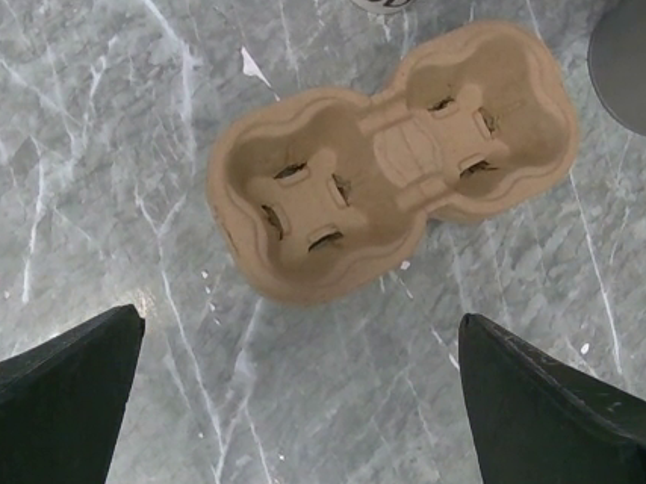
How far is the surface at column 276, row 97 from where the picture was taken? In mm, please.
Approx. 383 millimetres.
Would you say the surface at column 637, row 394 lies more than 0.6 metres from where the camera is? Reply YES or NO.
NO.
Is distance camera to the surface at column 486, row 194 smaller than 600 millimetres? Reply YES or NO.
YES.
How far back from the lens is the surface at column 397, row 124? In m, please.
Approx. 0.324 metres.
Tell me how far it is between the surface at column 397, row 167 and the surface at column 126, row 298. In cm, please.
Approx. 17.4 centimetres.
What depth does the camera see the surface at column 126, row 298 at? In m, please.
Approx. 0.347 metres.
